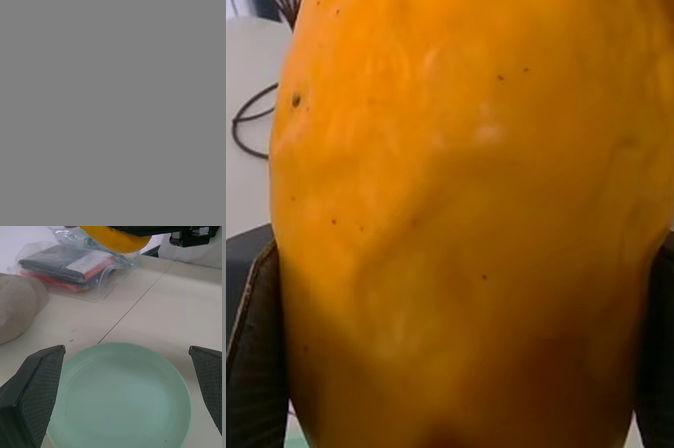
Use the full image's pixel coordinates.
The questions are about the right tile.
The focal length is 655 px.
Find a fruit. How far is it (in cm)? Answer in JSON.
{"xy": [478, 224], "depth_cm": 6.4}
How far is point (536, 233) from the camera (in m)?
0.07
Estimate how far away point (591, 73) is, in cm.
6.5
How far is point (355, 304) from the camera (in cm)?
6.8
